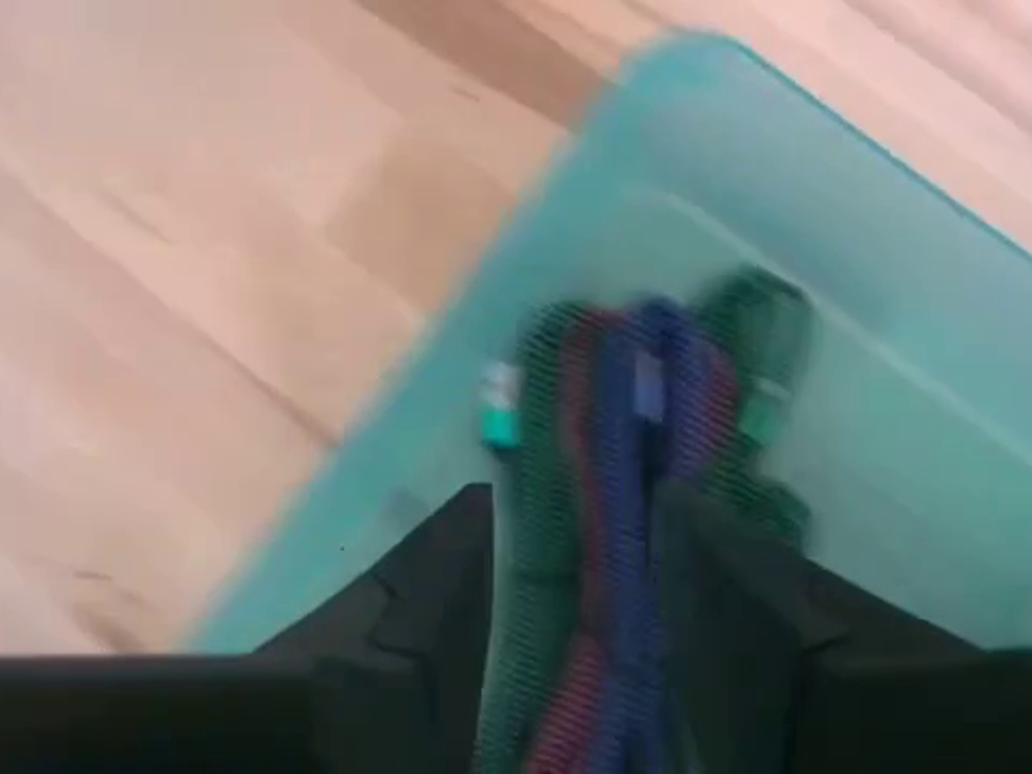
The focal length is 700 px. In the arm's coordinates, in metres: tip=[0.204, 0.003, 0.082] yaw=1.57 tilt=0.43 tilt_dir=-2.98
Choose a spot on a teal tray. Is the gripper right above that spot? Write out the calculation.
Teal tray: at (985, 452)
Going straight down, the gripper lands at: (572, 479)
Error right in the image ≈ 0.119 m
Error up in the image ≈ 0.007 m
Image right, in the arm's axes = (cos(yaw), sin(yaw)) = (cos(1.57), sin(1.57)) = (0.001, 1.000)
Image up, in the arm's axes = (-sin(yaw), cos(yaw)) = (-1.000, 0.001)
Move = error right · image right + error up · image up = 0.119 · (0.001, 1.000) + 0.007 · (-1.000, 0.001) = (-0.007, 0.119) m
Goal = tip + move = (0.204, 0.003) + (-0.007, 0.119) = (0.197, 0.122) m
Length of the move = √((-0.007)² + 0.119²) = 0.119 m
Lined up (within 0.02 m)? 0.119 ≥ 0.02, so no
